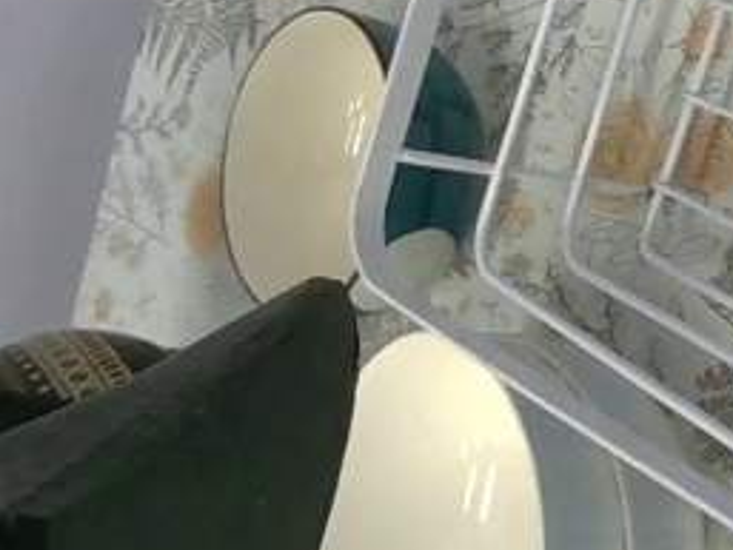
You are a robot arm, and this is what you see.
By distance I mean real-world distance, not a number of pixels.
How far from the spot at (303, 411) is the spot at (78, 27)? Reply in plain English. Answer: It comes to 26.1 in.
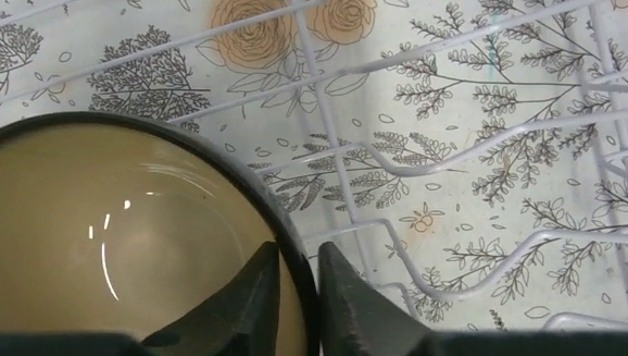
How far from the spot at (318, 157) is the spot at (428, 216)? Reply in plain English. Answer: It comes to 2.2 in.
